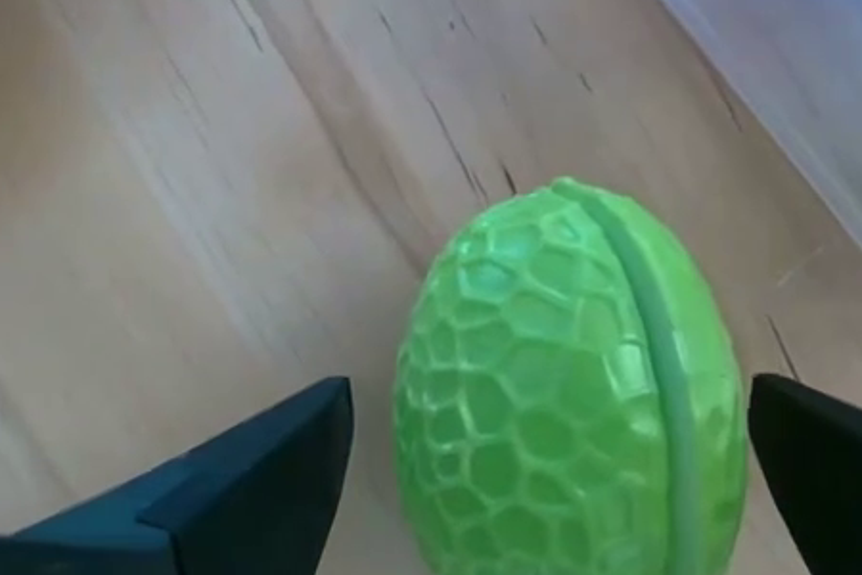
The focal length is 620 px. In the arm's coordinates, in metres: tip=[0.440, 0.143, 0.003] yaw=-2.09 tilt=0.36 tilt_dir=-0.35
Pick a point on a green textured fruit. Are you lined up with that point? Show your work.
Green textured fruit: at (575, 409)
Where the gripper would land: (555, 401)
Offset right in the image ≈ 0.001 m
Offset up in the image ≈ 0.005 m
Image right, in the arm's axes = (cos(yaw), sin(yaw)) = (cos(-2.09), sin(-2.09)) = (-0.496, -0.868)
Image up, in the arm's axes = (-sin(yaw), cos(yaw)) = (0.868, -0.496)
Move = offset right · image right + offset up · image up = 0.001 · (-0.496, -0.868) + 0.005 · (0.868, -0.496) = (0.004, -0.003) m
New position = tip + move = (0.440, 0.143) + (0.004, -0.003) = (0.444, 0.140) m
Length of the move = √(0.004² + (-0.003)²) = 0.005 m
Lined up (within 0.02 m)? 0.005 < 0.02, so yes
